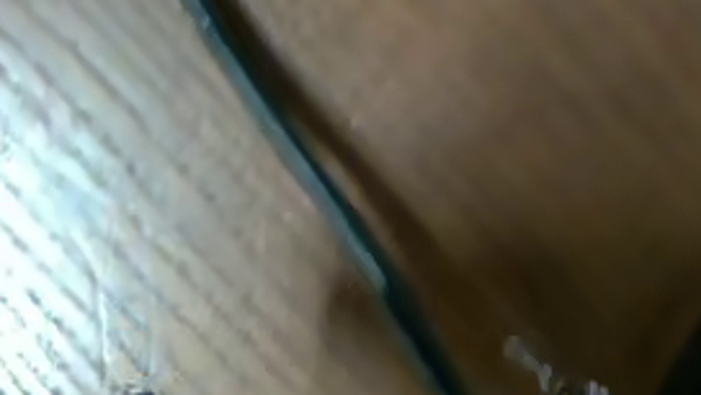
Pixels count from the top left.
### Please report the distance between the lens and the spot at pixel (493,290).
0.128 m.

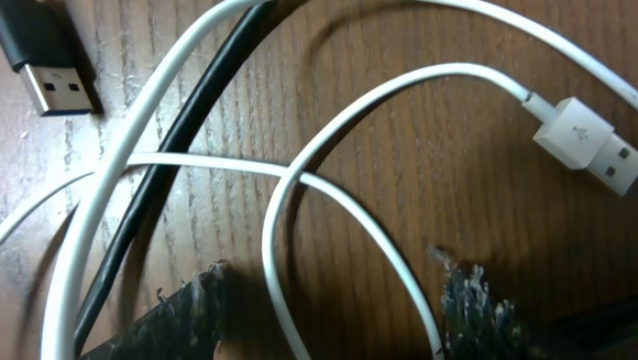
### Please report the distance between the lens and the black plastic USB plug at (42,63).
0.090 m.

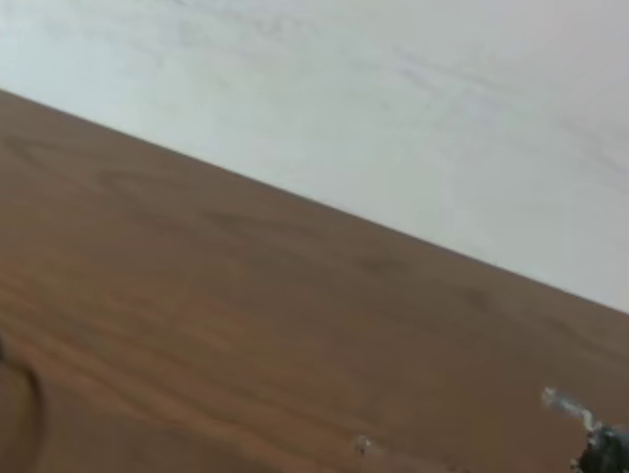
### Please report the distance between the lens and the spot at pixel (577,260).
0.613 m.

